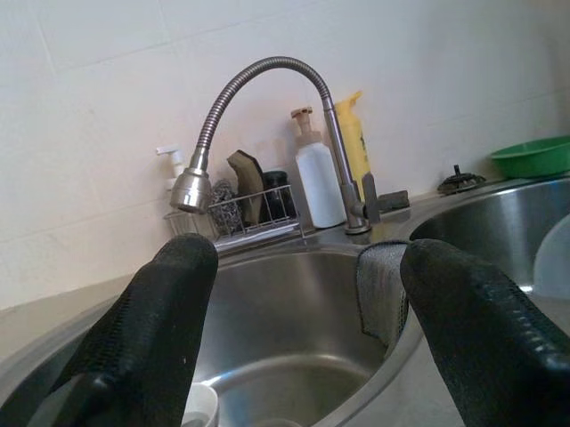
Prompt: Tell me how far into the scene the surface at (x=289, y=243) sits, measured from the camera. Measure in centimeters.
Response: I'd say 56.2 centimeters.

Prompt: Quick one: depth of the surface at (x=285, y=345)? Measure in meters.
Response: The depth is 0.534 meters.

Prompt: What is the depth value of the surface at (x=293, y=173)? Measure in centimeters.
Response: Roughly 61.4 centimeters from the viewpoint.

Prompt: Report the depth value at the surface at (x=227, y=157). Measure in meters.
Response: Roughly 0.616 meters.

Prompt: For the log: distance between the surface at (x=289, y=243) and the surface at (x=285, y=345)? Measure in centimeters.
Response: About 15.1 centimeters apart.

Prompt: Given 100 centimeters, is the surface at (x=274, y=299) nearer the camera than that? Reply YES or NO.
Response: YES.

